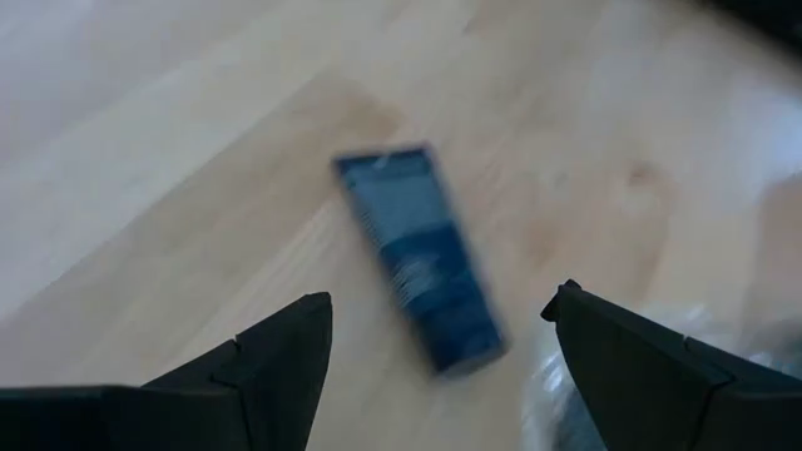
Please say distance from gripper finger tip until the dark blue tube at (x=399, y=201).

2.4 inches

